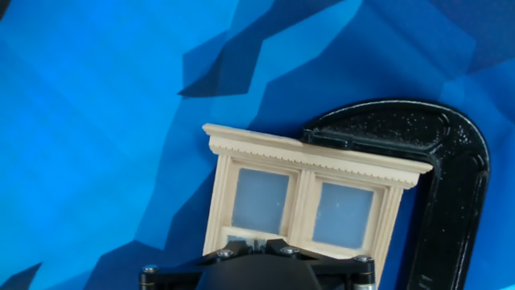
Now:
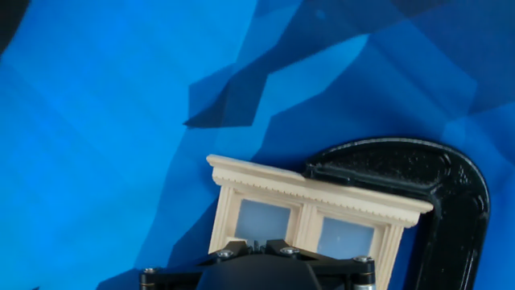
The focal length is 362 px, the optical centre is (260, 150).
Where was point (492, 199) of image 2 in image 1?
[492, 158]
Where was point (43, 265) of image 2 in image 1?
[44, 241]
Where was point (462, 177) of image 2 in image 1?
[461, 137]
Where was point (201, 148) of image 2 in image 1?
[197, 118]
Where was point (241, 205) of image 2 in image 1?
[239, 174]
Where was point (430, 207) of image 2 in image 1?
[430, 167]
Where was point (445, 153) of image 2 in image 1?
[444, 113]
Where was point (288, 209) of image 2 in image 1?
[287, 176]
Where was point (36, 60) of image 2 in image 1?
[28, 34]
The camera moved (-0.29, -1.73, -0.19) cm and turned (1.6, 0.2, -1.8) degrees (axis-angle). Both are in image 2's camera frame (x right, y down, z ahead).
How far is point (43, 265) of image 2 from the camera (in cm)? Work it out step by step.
Same point in image 1: (44, 241)
Lens distortion: small
Without the rotation = (44, 241) rotated by (-1.6, -0.2, 1.8) degrees = (38, 245)
Disparity in y = 245 - 265 = -20 px
Pixels from centre = 245 - 150 = 95 px
Depth = (focal length × move down - pixels from centre × move ahead) / disparity = (362 × (-1.73) - 95 × (-0.19)) / (-20) = (-626.26 - (-18.05)) / (-20) = -608.21 / (-20) = 30.4 cm
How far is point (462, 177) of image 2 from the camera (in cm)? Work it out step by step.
Same point in image 1: (461, 137)
Lens distortion: small
Without the rotation = (461, 137) rotated by (-1.6, -0.2, 1.8) degrees = (459, 153)
Disparity in y = 153 - 177 = -24 px
Pixels from centre = 153 - 150 = 3 px
Depth = (focal length × move down - pixels from centre × move ahead) / disparity = (362 × (-1.73) - 3 × (-0.19)) / (-24) = (-626.26 - (-0.57)) / (-24) = -625.69 / (-24) = 26.1 cm
